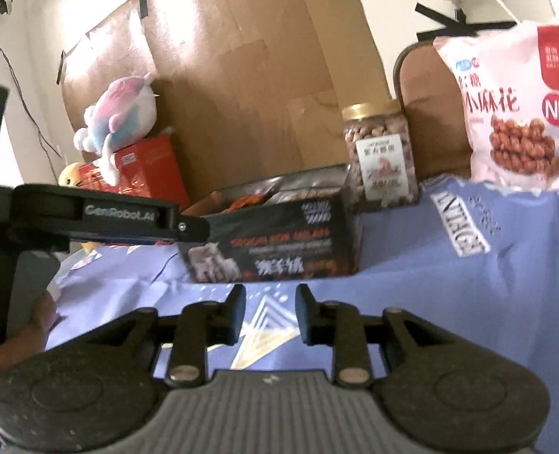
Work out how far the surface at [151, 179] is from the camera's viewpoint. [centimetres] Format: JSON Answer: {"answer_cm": 46.6}
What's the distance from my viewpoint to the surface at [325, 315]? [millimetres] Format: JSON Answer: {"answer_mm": 97}
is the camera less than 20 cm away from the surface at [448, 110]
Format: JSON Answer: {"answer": false}
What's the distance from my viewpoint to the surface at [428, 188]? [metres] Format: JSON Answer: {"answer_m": 0.390}
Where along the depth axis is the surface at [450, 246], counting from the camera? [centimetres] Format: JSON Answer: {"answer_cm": 25.2}
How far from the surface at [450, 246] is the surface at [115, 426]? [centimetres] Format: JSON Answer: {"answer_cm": 29.6}
